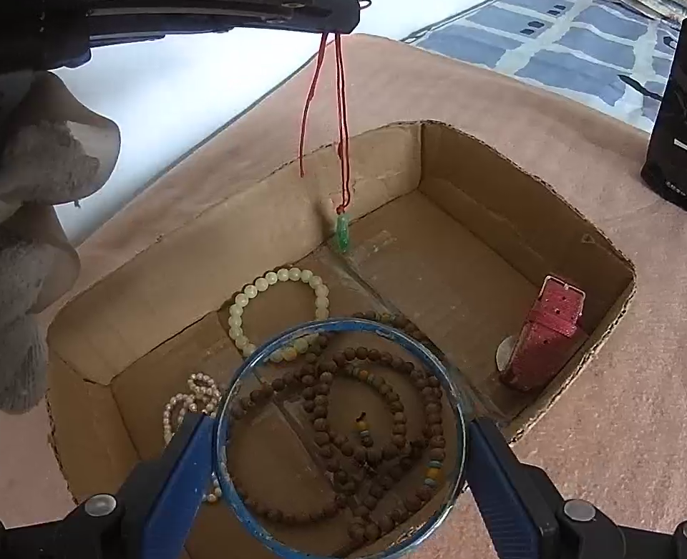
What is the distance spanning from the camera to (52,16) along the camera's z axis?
0.061 metres

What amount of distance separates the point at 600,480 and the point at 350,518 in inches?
4.97

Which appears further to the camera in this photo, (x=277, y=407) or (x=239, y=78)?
(x=239, y=78)

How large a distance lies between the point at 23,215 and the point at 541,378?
193 mm

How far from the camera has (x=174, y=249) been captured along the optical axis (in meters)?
0.221

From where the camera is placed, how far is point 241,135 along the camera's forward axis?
377 mm

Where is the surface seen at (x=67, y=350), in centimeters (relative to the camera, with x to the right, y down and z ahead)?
(-14.6, 3.6, 19.8)

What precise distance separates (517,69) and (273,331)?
0.426 meters

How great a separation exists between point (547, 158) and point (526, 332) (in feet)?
0.699

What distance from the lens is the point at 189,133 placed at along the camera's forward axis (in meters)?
0.381

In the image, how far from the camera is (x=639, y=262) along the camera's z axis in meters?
0.253

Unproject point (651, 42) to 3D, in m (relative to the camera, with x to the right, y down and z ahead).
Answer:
(0.526, -0.413, 0.535)

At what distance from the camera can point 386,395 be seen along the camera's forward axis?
210 mm

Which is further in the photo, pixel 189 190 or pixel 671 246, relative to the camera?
pixel 189 190

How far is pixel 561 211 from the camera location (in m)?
0.210

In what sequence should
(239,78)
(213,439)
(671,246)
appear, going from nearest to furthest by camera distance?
(213,439)
(671,246)
(239,78)

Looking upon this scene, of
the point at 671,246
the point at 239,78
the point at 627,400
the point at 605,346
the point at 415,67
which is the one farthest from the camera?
the point at 415,67

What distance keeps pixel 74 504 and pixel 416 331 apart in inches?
8.65

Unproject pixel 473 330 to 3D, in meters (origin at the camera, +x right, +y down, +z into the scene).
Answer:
(0.071, 0.027, 0.231)

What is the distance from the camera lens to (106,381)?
0.742ft

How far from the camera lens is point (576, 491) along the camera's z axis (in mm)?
175

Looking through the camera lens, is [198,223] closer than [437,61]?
Yes

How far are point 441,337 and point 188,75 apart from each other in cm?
30.9
